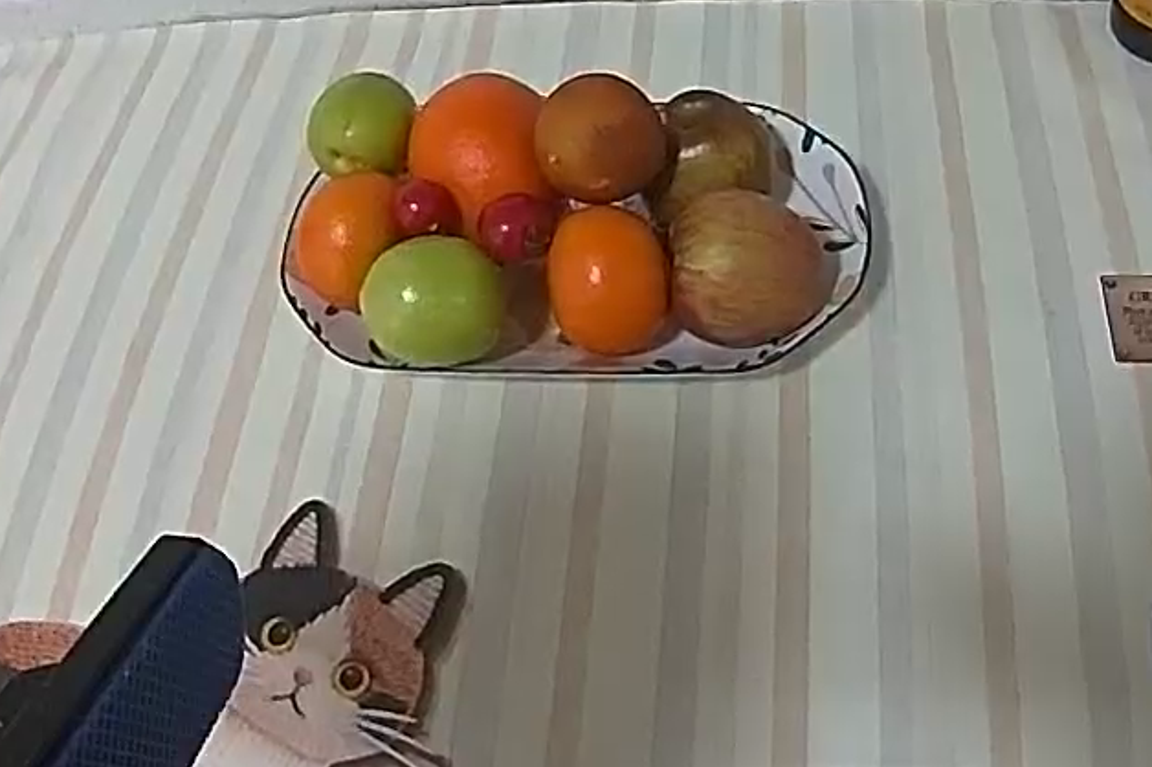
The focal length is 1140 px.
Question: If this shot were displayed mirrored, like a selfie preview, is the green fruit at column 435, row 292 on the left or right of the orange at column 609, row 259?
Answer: Right.

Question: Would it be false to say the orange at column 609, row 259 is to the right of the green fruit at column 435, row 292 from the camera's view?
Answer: No.

